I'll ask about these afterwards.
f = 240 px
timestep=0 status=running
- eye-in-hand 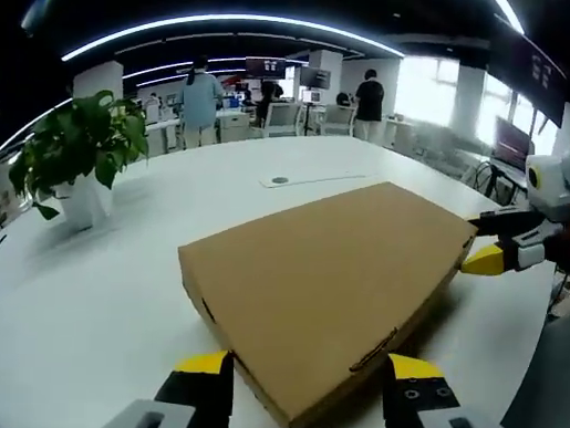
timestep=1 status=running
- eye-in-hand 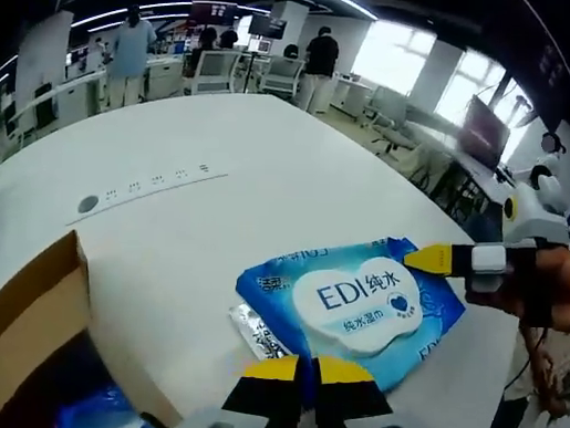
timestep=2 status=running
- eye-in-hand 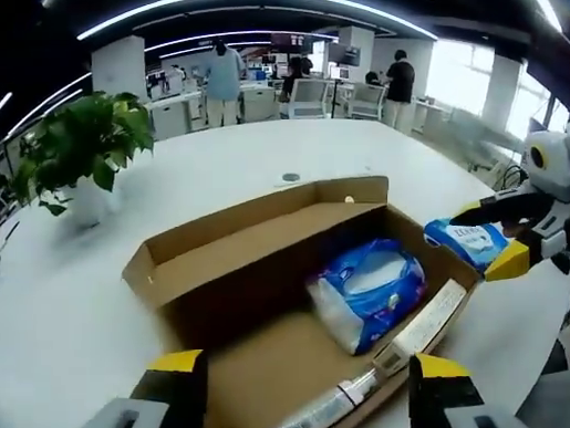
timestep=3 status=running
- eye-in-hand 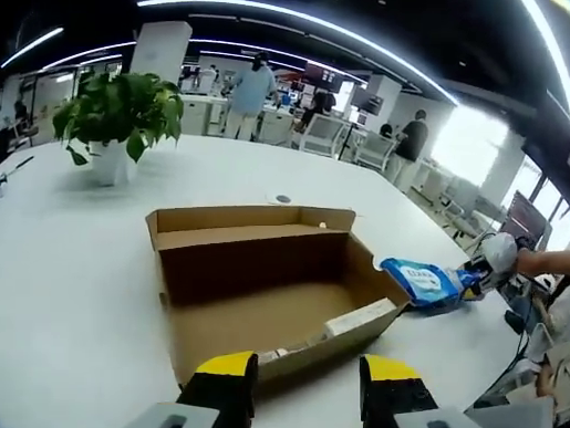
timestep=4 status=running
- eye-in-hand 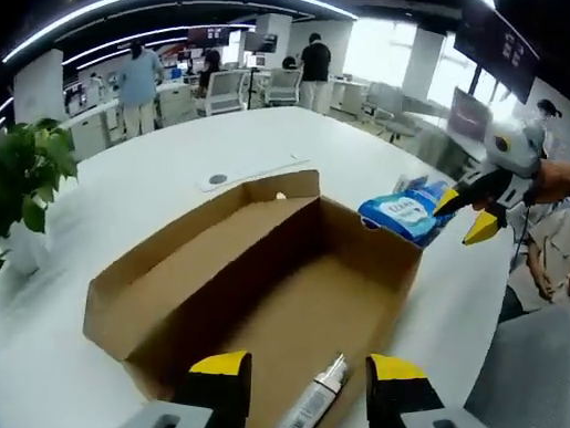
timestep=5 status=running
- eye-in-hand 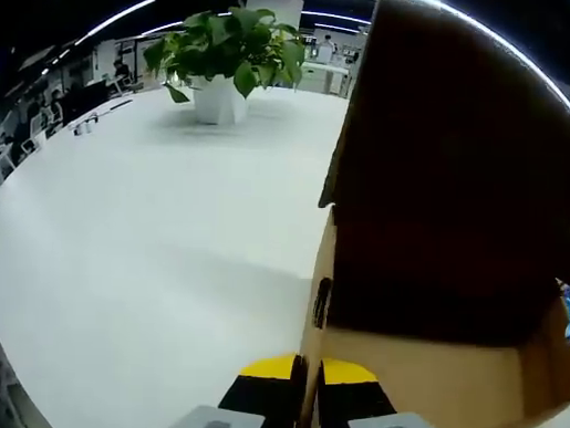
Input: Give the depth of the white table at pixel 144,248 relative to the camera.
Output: roughly 0.227 metres
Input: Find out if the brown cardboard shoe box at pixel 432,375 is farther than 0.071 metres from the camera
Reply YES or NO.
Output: YES
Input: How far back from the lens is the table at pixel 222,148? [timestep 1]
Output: roughly 0.456 metres
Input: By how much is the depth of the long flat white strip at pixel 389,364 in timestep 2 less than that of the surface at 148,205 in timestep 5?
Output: 0.117 metres
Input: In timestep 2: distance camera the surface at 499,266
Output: roughly 0.124 metres
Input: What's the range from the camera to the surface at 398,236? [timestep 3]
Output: roughly 0.619 metres
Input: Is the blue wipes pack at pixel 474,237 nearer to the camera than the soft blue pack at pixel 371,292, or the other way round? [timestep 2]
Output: the soft blue pack
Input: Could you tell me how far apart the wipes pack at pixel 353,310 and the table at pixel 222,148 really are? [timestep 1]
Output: roughly 0.417 metres
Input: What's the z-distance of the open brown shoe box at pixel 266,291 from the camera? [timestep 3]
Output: roughly 0.329 metres
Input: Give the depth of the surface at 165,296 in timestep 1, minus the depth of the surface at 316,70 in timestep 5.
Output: -2.331 metres
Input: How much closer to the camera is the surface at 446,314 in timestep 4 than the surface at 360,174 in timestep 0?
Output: 0.383 metres
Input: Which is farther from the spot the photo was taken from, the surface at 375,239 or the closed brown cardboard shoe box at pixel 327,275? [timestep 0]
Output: the surface at 375,239
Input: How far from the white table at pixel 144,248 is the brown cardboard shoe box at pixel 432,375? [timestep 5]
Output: roughly 0.307 metres
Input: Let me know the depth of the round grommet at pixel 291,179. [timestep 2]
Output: roughly 0.523 metres
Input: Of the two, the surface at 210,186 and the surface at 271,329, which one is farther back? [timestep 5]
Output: the surface at 210,186
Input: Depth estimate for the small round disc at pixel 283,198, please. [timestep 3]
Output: roughly 0.621 metres
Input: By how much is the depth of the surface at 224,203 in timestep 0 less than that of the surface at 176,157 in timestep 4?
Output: 0.136 metres
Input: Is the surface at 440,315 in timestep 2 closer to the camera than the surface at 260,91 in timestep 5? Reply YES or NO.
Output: YES
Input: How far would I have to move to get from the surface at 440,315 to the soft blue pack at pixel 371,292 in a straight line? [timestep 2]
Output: roughly 0.075 metres
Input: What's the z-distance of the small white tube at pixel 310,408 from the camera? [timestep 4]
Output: roughly 0.149 metres
